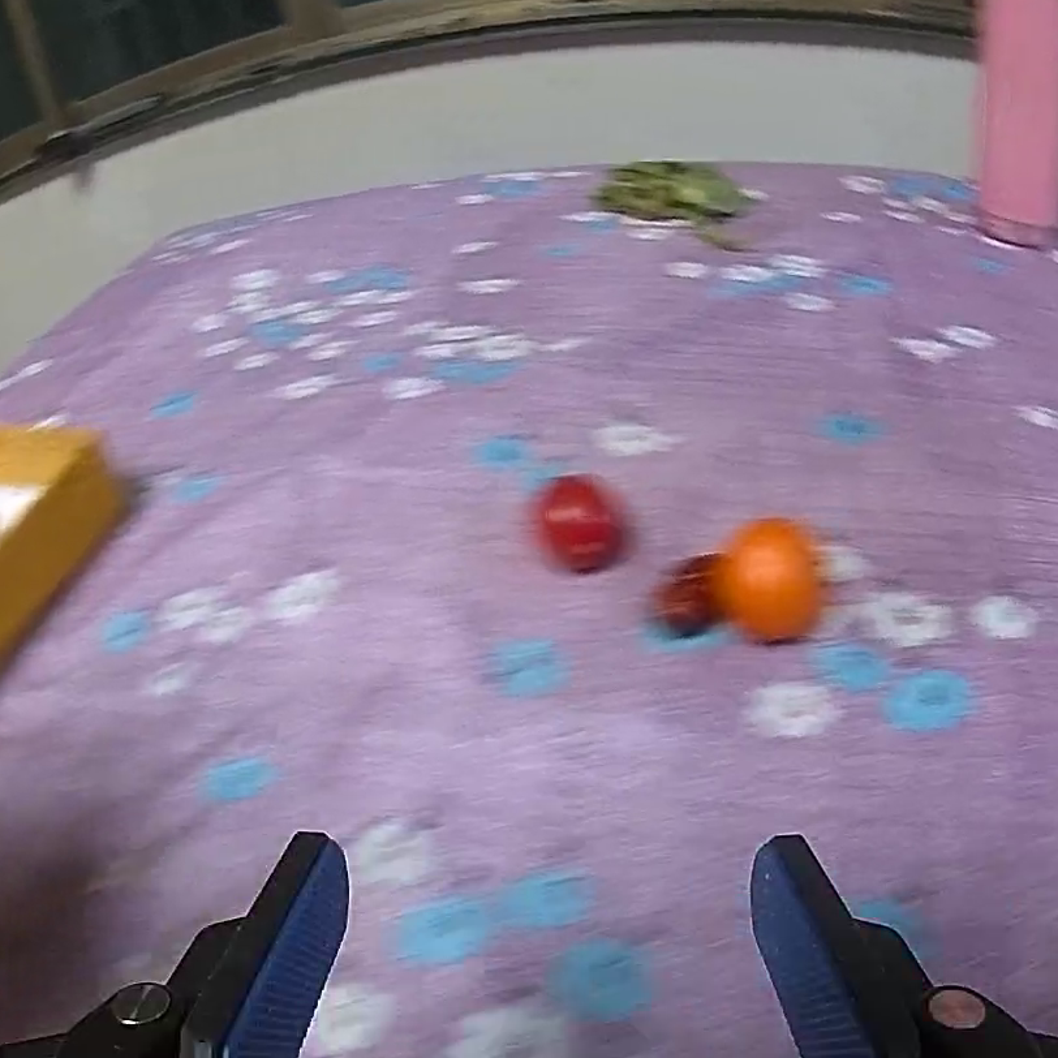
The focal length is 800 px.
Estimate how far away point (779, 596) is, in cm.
21.1
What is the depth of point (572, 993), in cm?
16.9
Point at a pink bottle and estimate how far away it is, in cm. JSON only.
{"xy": [1014, 103], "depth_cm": 35.4}
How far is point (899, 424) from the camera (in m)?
0.295
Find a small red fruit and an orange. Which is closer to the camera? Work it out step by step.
Small red fruit: at (580, 520), depth ≈ 24.2 cm
Orange: at (768, 579), depth ≈ 21.1 cm
Depths: 21.1 < 24.2
Closer to the camera: orange
